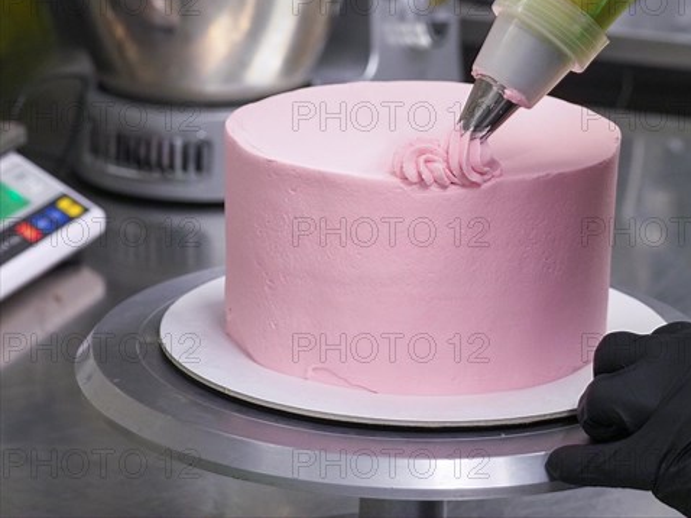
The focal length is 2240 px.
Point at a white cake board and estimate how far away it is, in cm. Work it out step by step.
Pixel: (350, 404)
Endpoints: (168, 356), (658, 326)
Span in pixels = sqrt((658 - 168)^2 + (356 - 326)^2) = 491 px
Real span ≈ 22.8 cm
Distance = focal length * real span / span in pixels = 2240 * 22.8 / 491 = 104.0 cm
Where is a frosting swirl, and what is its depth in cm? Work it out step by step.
Pixel: (445, 161)
Endpoints: (392, 162), (496, 161)
Span in pixels = sqrt((496 - 392)^2 + (162 - 161)^2) = 104 px
Real span ≈ 4.7 cm
Distance = focal length * real span / span in pixels = 2240 * 4.7 / 104 = 101.2 cm
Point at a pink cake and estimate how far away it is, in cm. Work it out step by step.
Pixel: (417, 243)
Endpoints: (229, 226), (610, 258)
Span in pixels = sqrt((610 - 229)^2 + (258 - 226)^2) = 382 px
Real span ≈ 17.9 cm
Distance = focal length * real span / span in pixels = 2240 * 17.9 / 382 = 105.0 cm
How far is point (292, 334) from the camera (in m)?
1.052
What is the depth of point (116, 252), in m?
1.472
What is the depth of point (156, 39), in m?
1.512
